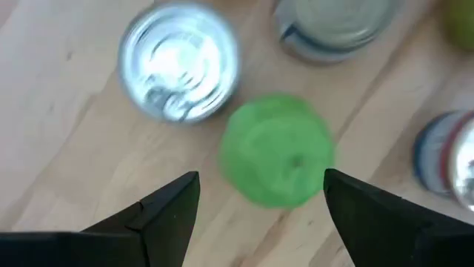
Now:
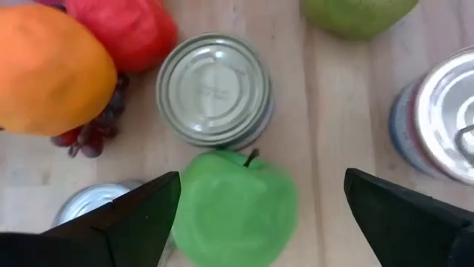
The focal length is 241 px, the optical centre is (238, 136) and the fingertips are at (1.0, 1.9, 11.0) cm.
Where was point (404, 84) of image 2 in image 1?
[457, 109]
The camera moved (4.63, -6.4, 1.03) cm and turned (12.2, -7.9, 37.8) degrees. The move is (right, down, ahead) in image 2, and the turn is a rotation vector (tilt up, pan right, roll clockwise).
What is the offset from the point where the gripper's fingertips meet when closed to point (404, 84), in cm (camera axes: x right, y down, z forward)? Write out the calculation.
Same point in image 1: (457, 109)
Lens distortion: small
With the camera's turn undone = (457, 109) rotated by (-12.2, 7.9, -37.8) degrees = (453, 9)
Parallax in y = 9 - 84 = -75 px
Pixels from centre = 9 - 136 = -127 px
Depth = (focal length * move down - pixels from centre * move ahead) / parallax = (241 * (-6.4) - (-127) * 1.03) / (-75) = (-1542.4 - (-130.81)) / (-75) = -1411.59 / (-75) = 18.8 cm
Right of the camera ≈ 13.1 cm
Down from the camera ≈ -4.1 cm
From the fingertips = (right, down, depth) - fingertips = (13.1, -4.1, 18.8) - (1.0, 1.9, 11.0) = (12.1, -6.0, 7.8) cm
Is that point where the fingertips would close? no
